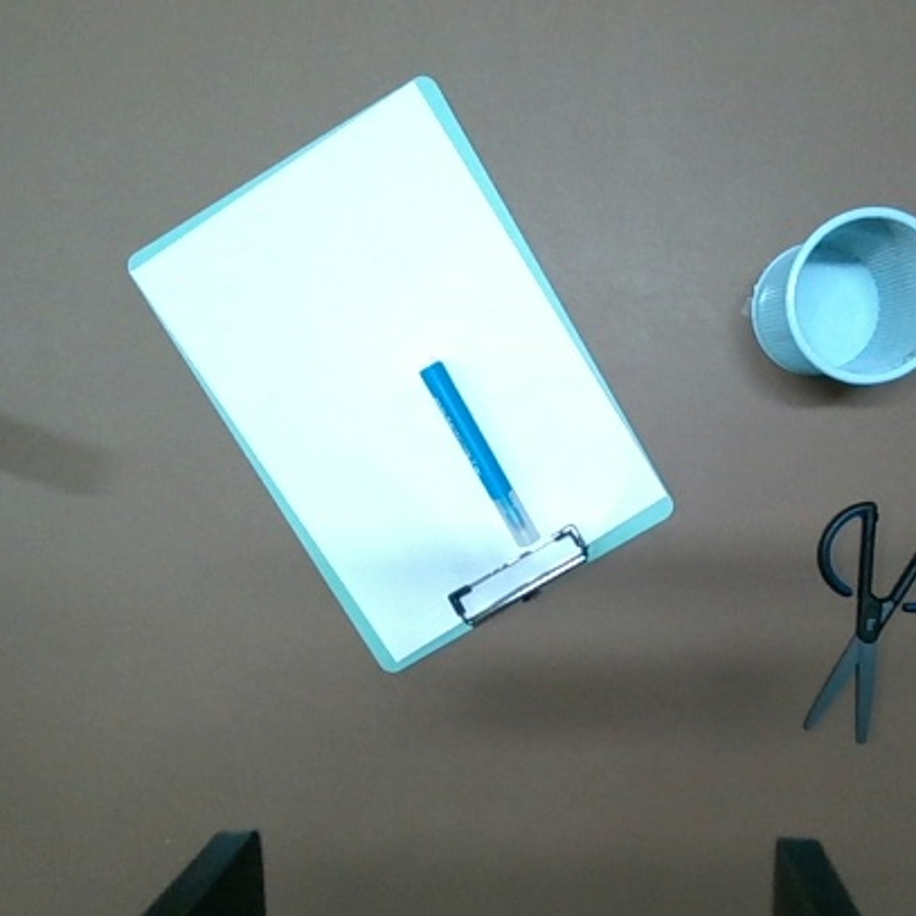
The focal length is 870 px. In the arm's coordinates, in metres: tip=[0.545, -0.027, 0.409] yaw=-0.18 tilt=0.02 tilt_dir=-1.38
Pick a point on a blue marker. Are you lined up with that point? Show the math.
Blue marker: pixel (435, 376)
Spot straight below the gripper: (557, 553)
Offset right in the picture ≈ -0.073 m
Offset up in the picture ≈ 0.113 m
Picture right, in the arm's axes = (cos(yaw), sin(yaw)) = (cos(-0.18), sin(-0.18)) = (0.984, -0.179)
Picture up, in the arm's axes = (-sin(yaw), cos(yaw)) = (0.179, 0.984)
Move = offset right × picture right + offset up × picture up = -0.073 × (0.984, -0.179) + 0.113 × (0.179, 0.984) = (-0.052, 0.124) m
Target = tip + move = (0.545, -0.027) + (-0.052, 0.124) = (0.493, 0.097) m
Length of the move = √((-0.052)² + 0.124²) = 0.134 m
Lined up (within 0.02 m)? 0.134 ≥ 0.02, so no
